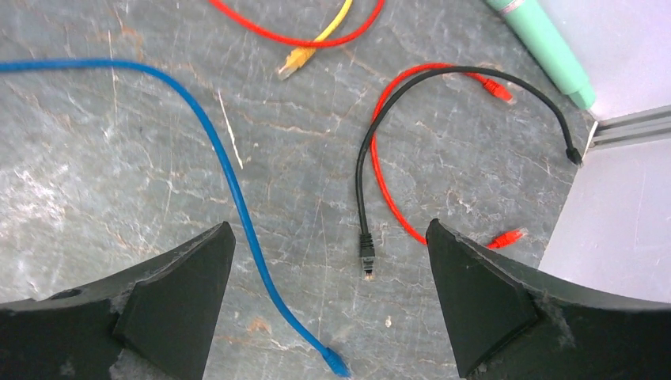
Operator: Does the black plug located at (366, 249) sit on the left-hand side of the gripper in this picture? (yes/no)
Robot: no
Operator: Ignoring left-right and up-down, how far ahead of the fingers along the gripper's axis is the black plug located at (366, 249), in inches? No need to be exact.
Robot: 3
